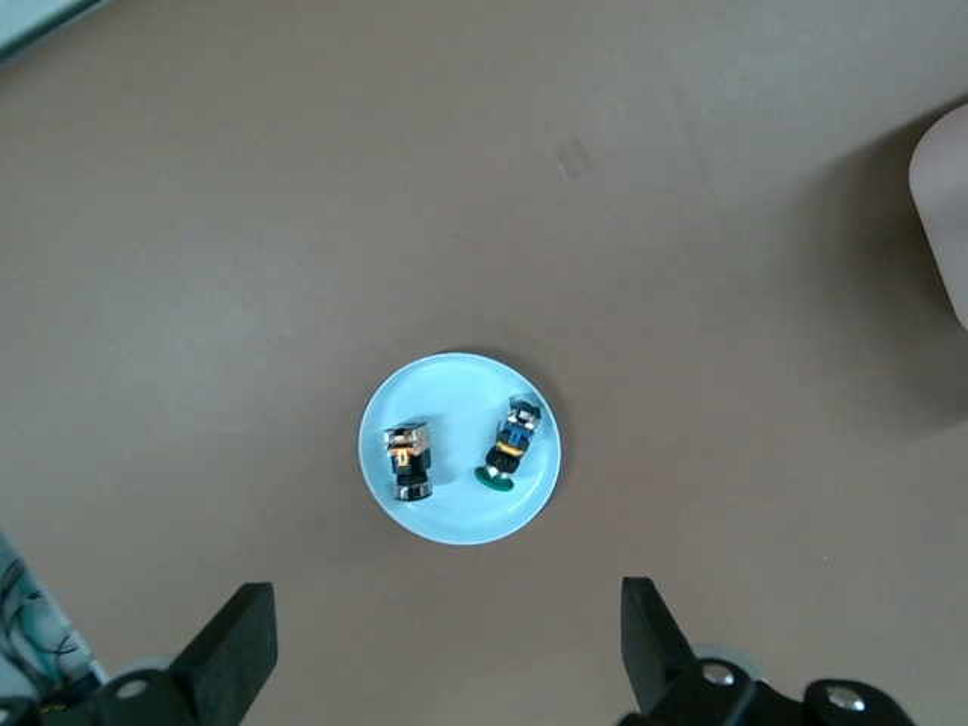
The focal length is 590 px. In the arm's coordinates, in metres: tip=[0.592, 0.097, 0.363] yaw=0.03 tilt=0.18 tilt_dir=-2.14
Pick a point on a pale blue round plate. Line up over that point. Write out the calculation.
Pale blue round plate: pixel (459, 392)
Spot straight below the gripper: (518, 342)
Gap right in the image ≈ -0.054 m
Gap up in the image ≈ -0.046 m
Image right, in the arm's axes = (cos(yaw), sin(yaw)) = (cos(0.03), sin(0.03)) = (1.000, 0.030)
Image up, in the arm's axes = (-sin(yaw), cos(yaw)) = (-0.030, 1.000)
Move = gap right · image right + gap up · image up = -0.054 · (1.000, 0.030) + (-0.046) · (-0.030, 1.000) = (-0.053, -0.048) m
Target = tip + move = (0.592, 0.097) + (-0.053, -0.048) = (0.539, 0.049) m
Length of the move = √((-0.053)² + (-0.048)²) = 0.072 m
Lined up before the move (within 0.02 m)? 0.072 ≥ 0.02, so no
